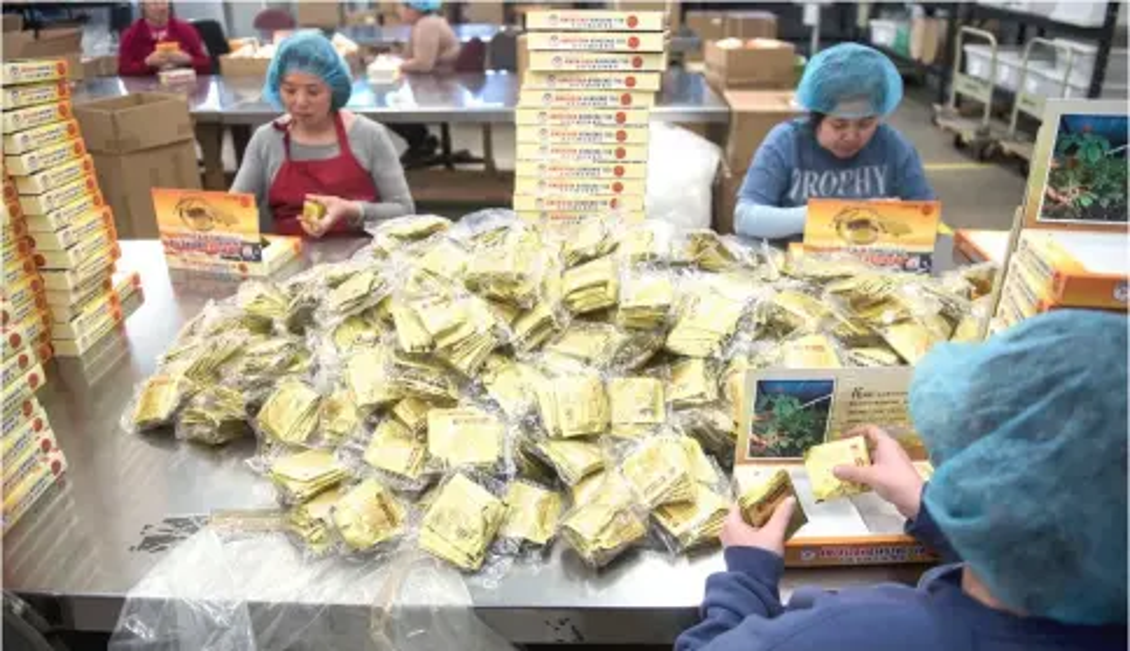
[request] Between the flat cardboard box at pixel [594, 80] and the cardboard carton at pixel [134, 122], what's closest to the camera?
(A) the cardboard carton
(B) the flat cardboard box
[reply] B
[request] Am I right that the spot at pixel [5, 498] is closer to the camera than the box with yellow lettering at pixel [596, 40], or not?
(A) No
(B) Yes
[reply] B
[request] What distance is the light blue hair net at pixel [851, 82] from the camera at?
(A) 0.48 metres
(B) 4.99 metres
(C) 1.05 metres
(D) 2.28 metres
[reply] D
